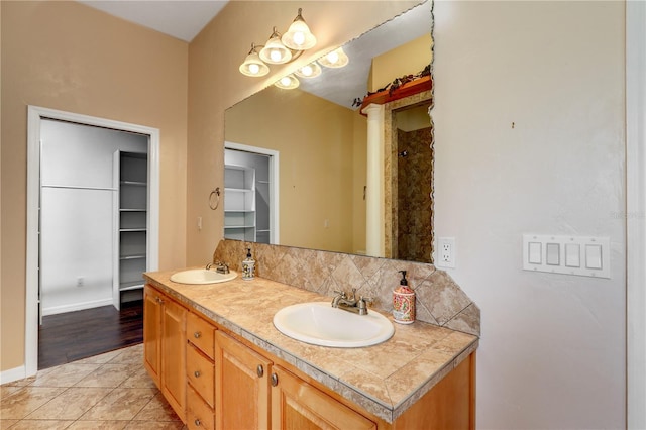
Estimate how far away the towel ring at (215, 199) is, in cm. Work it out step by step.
Opposite edges: (217, 187), (213, 210)
Actual size ≈ 20.5 cm
Apparent size = √((217 − 213)² + (210 − 187)²) = 23 px
Focal length ≈ 300 px
Distance from the camera = focal length × actual size / apparent size = 300 × 20.5 / 23 = 267.4 cm
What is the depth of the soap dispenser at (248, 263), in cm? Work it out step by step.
Opposite edges: (248, 247), (248, 279)
Actual size ≈ 21.6 cm
Apparent size = 279 − 247 = 32 px
Distance from the camera = focal length × actual size / apparent size = 300 × 21.6 / 32 = 202.5 cm
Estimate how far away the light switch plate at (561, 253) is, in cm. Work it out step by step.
Opposite edges: (522, 253), (610, 258)
Actual size ≈ 26.1 cm
Apparent size = √((610 − 522)² + (258 − 253)²) = 88 px
Distance from the camera = focal length × actual size / apparent size = 300 × 26.1 / 88 = 89.0 cm
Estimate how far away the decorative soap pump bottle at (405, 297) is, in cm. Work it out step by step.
Opposite edges: (404, 270), (403, 324)
Actual size ≈ 21.5 cm
Apparent size = √((404 − 403)² + (324 − 270)²) = 54 px
Distance from the camera = focal length × actual size / apparent size = 300 × 21.5 / 54 = 119.4 cm
